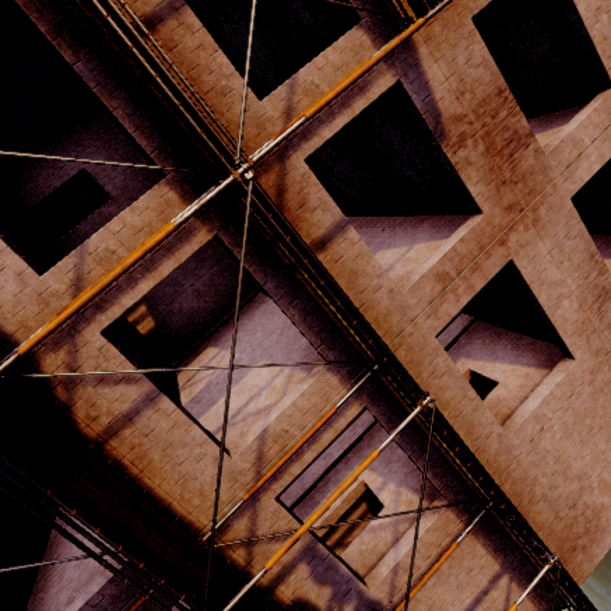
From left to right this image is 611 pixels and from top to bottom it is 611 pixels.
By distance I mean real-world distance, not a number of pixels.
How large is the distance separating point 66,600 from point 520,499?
8.92m

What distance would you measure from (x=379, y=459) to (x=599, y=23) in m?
10.8

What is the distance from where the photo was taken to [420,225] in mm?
10805

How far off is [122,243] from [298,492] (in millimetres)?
8985

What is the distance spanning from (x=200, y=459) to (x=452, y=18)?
333 inches

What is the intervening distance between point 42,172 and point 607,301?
14877 millimetres

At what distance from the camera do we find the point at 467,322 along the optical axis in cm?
1337

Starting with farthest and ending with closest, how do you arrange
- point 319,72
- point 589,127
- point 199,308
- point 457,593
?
point 199,308 → point 457,593 → point 589,127 → point 319,72

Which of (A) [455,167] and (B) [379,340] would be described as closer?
(B) [379,340]

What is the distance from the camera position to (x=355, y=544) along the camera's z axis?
10389 mm

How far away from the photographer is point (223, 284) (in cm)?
1492

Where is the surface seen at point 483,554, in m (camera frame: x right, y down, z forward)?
(3.66, 5.07, 9.68)

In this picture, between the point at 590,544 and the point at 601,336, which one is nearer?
the point at 601,336

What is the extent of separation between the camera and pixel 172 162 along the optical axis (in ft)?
20.8

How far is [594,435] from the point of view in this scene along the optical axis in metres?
10.2

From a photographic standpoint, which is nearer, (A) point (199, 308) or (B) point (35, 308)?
(B) point (35, 308)

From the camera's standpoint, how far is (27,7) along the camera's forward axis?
214 inches

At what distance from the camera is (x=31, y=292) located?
610 centimetres

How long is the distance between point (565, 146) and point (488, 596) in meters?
9.40

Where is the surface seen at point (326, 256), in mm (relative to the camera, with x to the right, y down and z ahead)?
(345, -842, 7373)

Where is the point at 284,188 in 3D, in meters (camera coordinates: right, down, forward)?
(-0.33, -1.88, 6.93)

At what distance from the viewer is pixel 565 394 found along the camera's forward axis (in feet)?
31.8

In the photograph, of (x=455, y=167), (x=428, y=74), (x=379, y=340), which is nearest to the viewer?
(x=379, y=340)
